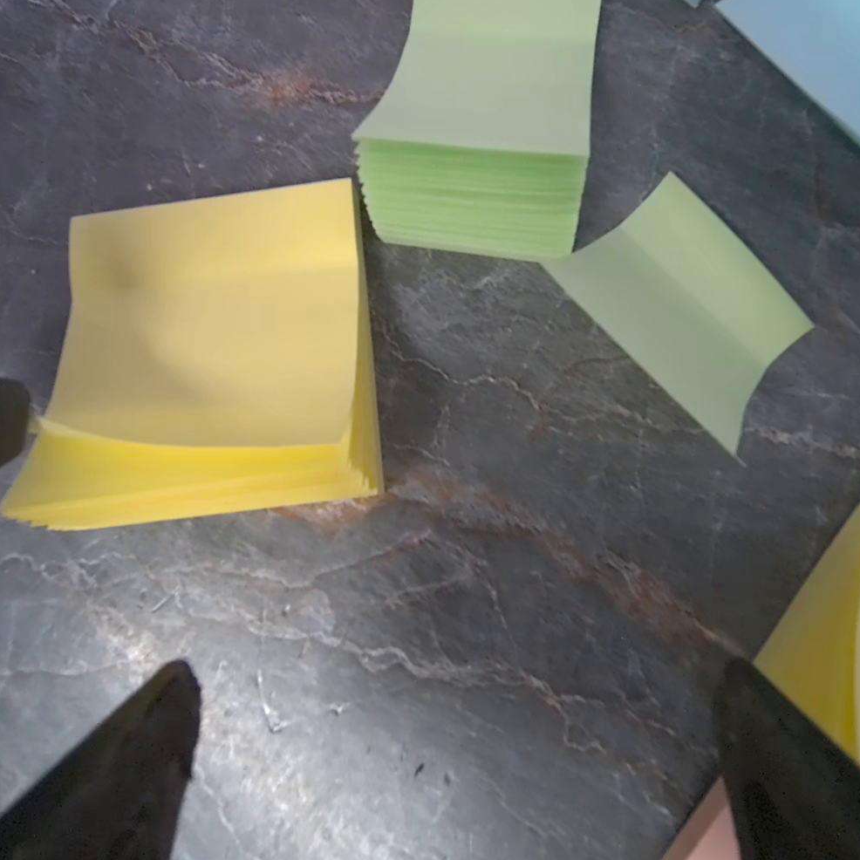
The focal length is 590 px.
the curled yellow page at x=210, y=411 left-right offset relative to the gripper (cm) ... left 5.8
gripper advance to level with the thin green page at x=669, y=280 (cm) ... 8.5
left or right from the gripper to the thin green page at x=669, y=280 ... right
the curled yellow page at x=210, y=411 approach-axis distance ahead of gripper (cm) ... 5.7
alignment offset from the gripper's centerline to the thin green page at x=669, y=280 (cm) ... right 5.6 and up 3.8
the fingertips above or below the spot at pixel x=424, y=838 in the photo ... above
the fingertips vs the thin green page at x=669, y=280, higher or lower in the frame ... lower
